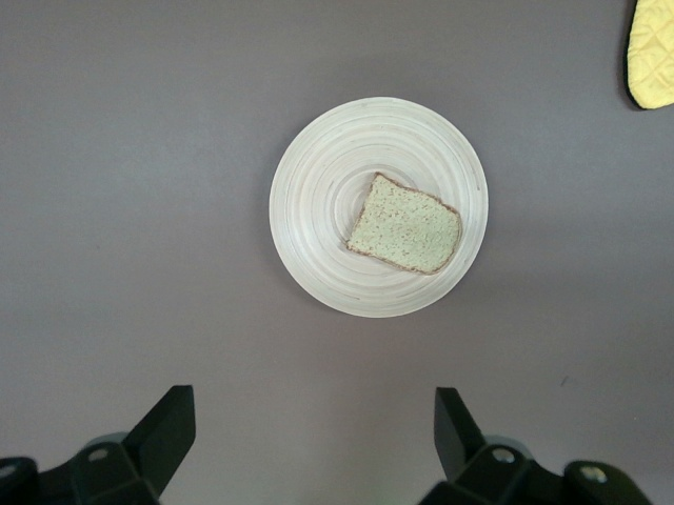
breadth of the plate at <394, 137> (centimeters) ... 30.4
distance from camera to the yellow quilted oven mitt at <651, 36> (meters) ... 0.554
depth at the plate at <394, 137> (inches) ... 22.1
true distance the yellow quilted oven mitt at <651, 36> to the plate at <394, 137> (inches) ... 14.8
